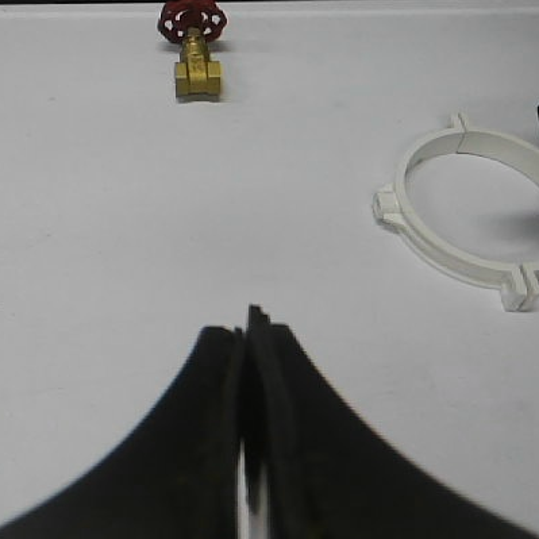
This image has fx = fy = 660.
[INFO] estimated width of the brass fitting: 1 inch
